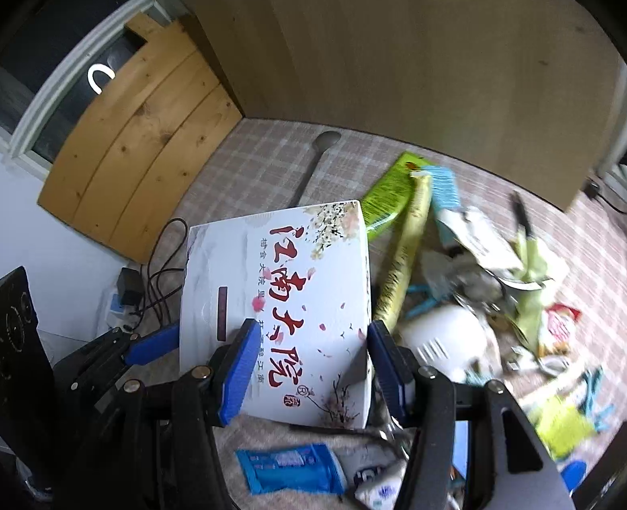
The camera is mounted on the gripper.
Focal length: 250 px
Of the grey spoon near column 311, row 164 and the wooden back panel near column 392, row 60, nearest the camera position is the wooden back panel.
The depth of the white tissue box near column 287, row 294 is 12.2cm.
The image puts the spot at column 264, row 204 at a depth of 31.4cm.
When the spot at column 488, row 212 and the spot at column 501, row 316 are compared by camera distance, the farther is the spot at column 488, row 212.
Looking through the camera, the blue wet-wipe pack near column 291, row 466 is about 18.1cm away.
